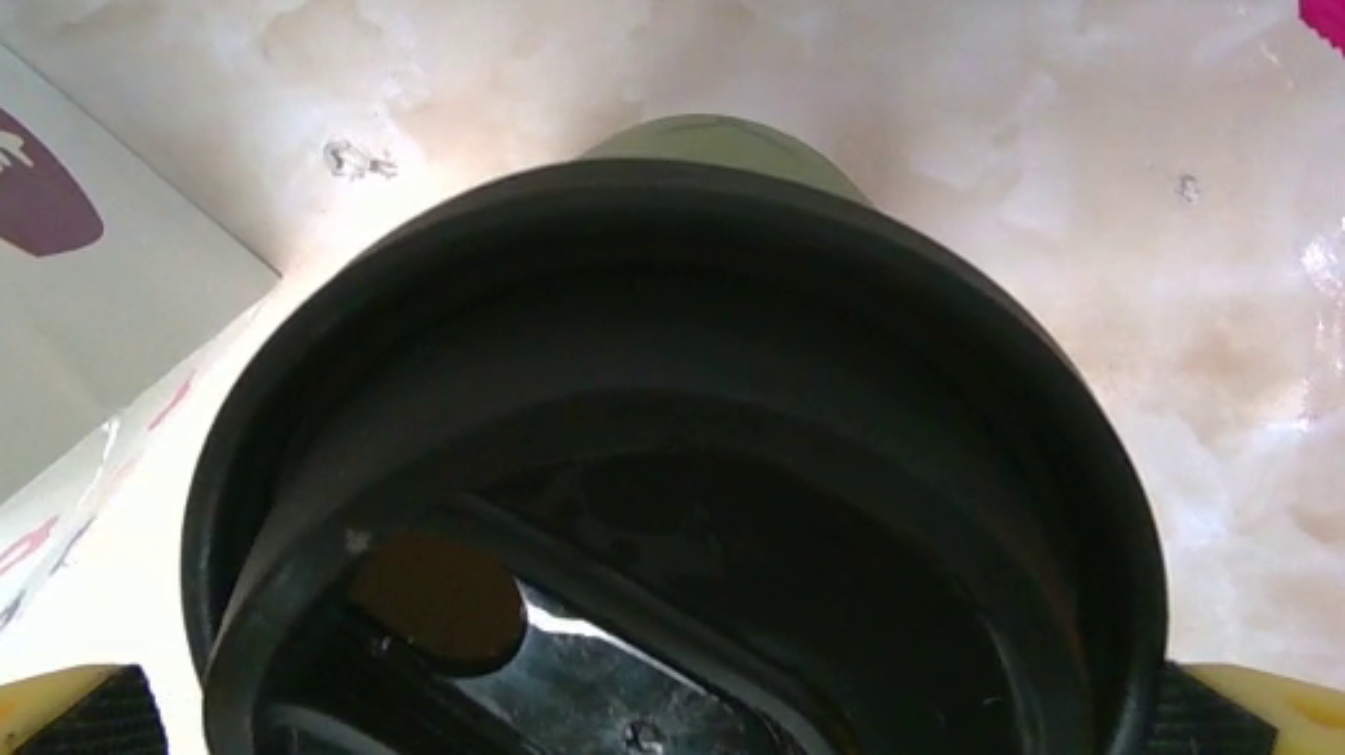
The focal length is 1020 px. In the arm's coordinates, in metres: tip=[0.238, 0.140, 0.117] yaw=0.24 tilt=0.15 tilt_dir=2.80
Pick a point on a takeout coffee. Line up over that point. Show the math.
Takeout coffee: at (673, 557)
Spot straight below the gripper: (657, 696)
Error right in the picture ≈ 0.002 m
Error up in the picture ≈ 0.020 m
Picture right, in the arm's axes = (cos(yaw), sin(yaw)) = (cos(0.24), sin(0.24)) = (0.971, 0.238)
Picture up, in the arm's axes = (-sin(yaw), cos(yaw)) = (-0.238, 0.971)
Move = error right · picture right + error up · picture up = 0.002 · (0.971, 0.238) + 0.020 · (-0.238, 0.971) = (-0.003, 0.020) m
Goal = tip + move = (0.238, 0.140) + (-0.003, 0.020) = (0.235, 0.160) m
Length of the move = √((-0.003)² + 0.020²) = 0.02022 m
Already lined up (within 0.02 m)? 0.02022 ≥ 0.02, so no
